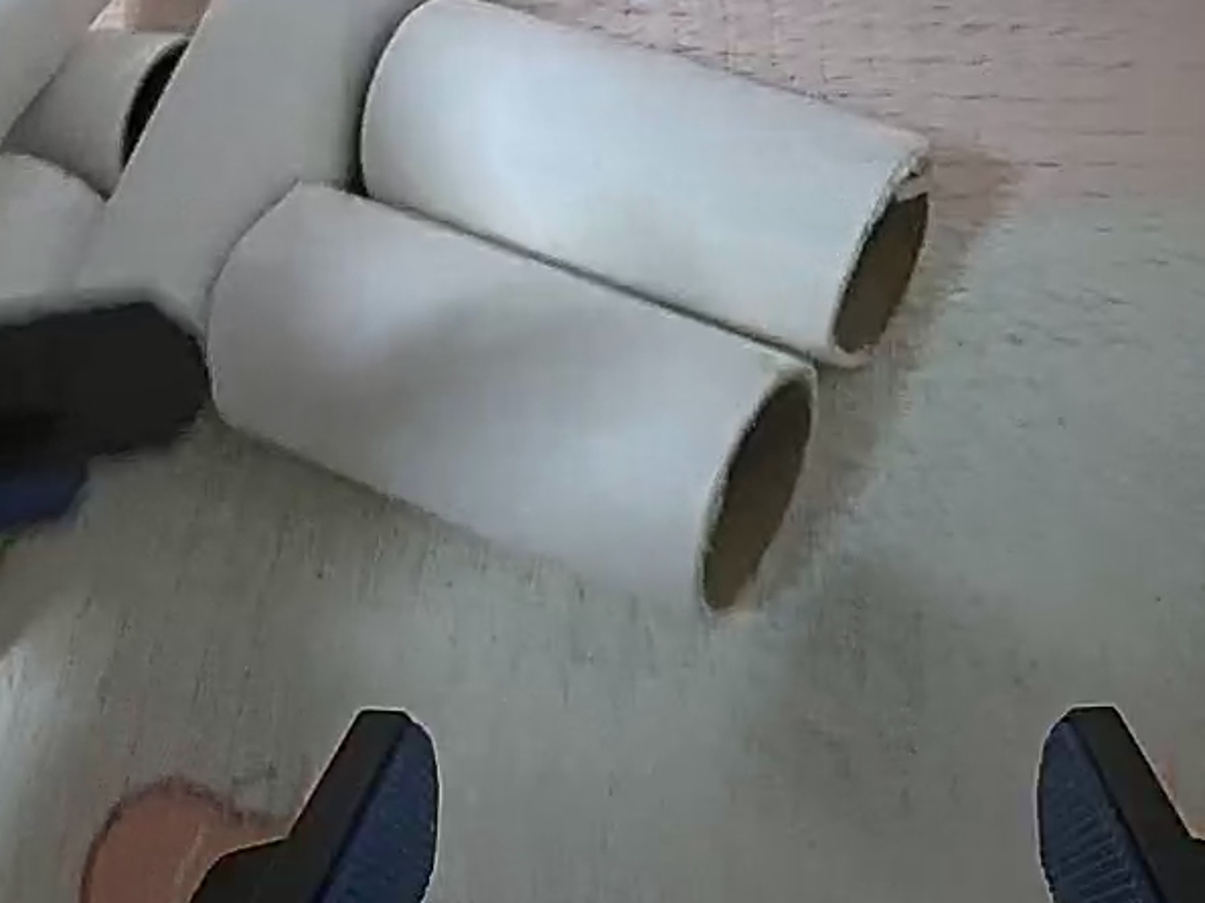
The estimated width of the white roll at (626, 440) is 42 mm.
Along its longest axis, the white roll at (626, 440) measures 103 mm.
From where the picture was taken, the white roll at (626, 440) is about 172 mm away.
